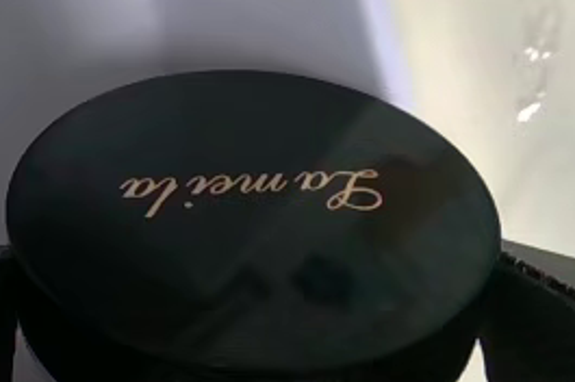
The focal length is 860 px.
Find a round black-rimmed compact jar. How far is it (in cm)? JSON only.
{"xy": [259, 250], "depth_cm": 8.3}
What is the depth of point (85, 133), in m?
0.099
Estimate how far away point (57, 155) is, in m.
0.096
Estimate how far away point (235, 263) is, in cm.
8.2
